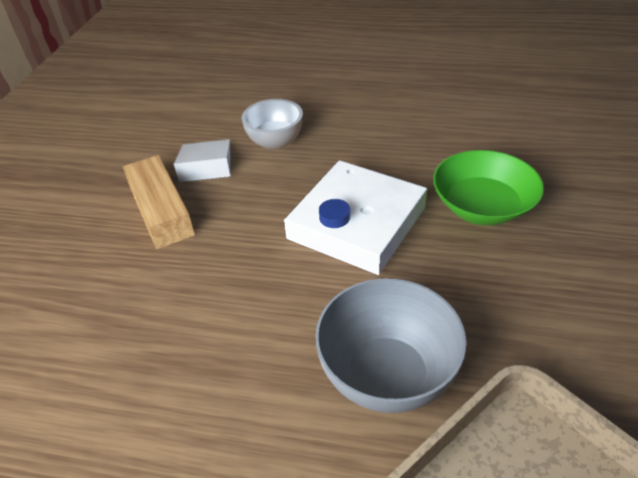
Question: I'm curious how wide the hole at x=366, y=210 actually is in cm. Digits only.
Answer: 1

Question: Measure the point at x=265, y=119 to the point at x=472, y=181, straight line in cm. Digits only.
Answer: 20

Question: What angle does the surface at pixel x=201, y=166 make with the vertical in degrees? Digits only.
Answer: 1

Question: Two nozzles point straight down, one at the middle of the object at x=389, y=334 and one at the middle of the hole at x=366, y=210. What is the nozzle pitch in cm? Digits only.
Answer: 13

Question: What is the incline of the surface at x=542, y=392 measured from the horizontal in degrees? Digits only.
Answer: 90

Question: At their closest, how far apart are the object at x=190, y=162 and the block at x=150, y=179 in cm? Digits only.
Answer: 1

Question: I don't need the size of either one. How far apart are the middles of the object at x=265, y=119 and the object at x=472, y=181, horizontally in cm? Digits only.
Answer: 20

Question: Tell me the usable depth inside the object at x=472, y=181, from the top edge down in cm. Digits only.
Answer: 2

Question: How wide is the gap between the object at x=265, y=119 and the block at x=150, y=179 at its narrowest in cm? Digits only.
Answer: 8

